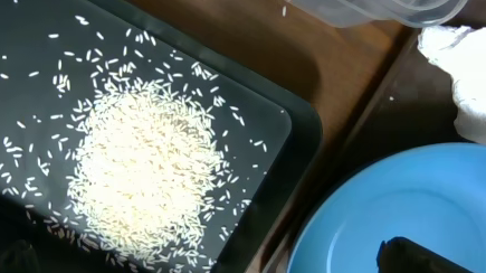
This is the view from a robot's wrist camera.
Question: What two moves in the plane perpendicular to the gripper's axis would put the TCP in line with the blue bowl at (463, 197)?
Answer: right by 185 millimetres, then down by 84 millimetres

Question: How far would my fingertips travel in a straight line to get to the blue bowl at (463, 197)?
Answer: 247 millimetres

